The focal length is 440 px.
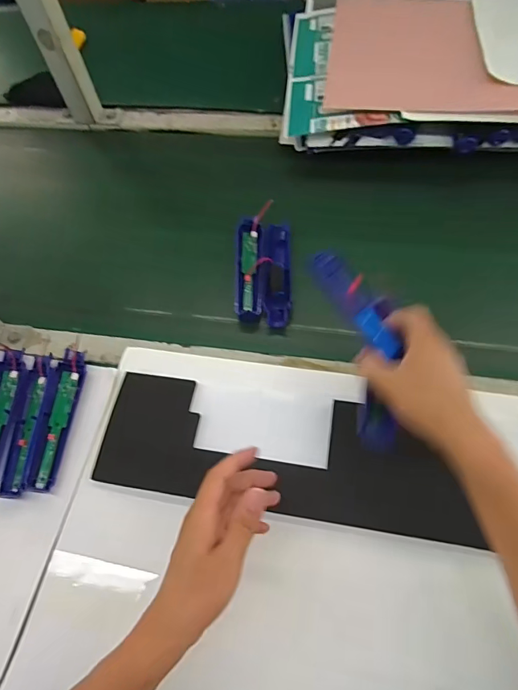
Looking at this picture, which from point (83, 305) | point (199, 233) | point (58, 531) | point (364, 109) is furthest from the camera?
point (199, 233)

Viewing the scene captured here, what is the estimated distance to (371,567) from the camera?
15.82 inches

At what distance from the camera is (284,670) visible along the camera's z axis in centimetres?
38.1

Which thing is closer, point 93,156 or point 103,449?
point 103,449

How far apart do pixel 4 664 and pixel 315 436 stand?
0.368m

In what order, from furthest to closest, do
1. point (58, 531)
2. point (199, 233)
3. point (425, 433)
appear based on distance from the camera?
point (199, 233) > point (58, 531) > point (425, 433)

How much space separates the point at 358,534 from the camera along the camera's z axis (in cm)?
40.9

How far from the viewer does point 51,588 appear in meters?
0.434

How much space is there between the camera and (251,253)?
62.1 centimetres

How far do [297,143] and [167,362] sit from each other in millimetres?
398

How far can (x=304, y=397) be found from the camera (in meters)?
0.520

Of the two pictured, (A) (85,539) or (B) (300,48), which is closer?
(A) (85,539)

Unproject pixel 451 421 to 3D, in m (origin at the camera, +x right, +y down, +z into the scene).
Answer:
(0.154, 0.061, 0.351)

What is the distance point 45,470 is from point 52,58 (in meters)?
0.638

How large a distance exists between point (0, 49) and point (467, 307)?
4.039ft

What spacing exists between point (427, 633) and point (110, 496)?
337 mm

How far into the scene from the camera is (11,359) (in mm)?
546

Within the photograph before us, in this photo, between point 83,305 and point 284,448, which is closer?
point 284,448

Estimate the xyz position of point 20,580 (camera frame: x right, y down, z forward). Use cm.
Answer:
(-23.9, 23.6, 43.1)

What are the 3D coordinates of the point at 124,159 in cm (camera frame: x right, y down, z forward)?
(-27.6, -38.0, 89.9)

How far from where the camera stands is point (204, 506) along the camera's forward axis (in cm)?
35.2

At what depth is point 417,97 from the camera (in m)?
0.635

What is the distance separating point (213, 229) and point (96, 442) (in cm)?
67.6
